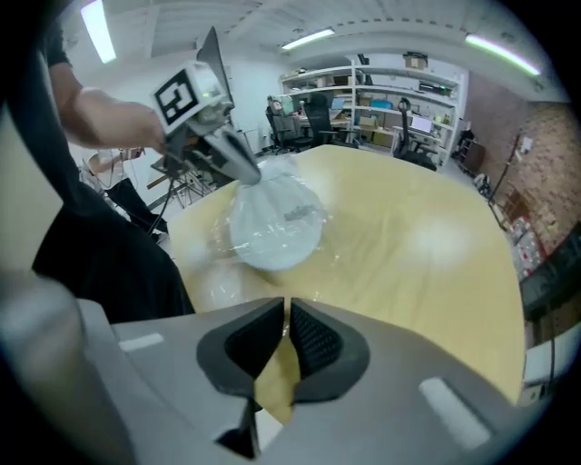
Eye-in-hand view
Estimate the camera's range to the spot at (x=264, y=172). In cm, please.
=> Approx. 22.0 centimetres
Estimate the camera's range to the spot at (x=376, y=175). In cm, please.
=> Approx. 27.9 centimetres
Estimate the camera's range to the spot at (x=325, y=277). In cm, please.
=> Approx. 12.8 centimetres
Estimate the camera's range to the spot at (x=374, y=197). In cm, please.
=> Approx. 21.9 centimetres
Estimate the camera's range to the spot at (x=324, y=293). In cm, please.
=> Approx. 11.6 centimetres
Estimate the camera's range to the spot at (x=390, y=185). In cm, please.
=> Approx. 24.4 centimetres
